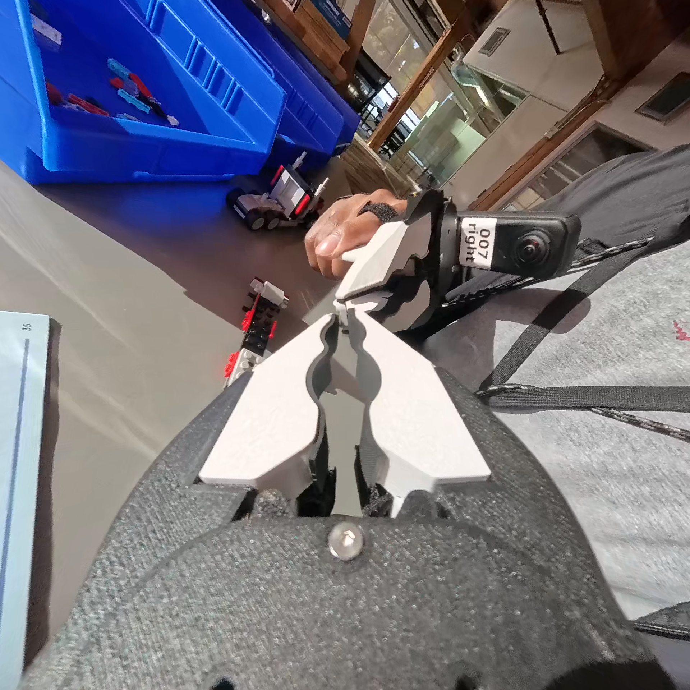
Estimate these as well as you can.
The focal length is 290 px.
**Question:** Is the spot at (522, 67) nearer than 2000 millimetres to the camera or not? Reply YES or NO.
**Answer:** NO

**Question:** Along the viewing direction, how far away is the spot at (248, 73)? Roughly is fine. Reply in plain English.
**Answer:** Measured from the camera, the spot at (248, 73) is 11 inches away.

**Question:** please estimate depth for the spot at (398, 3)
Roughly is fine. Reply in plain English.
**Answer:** From the lens, the spot at (398, 3) is about 186 inches away.

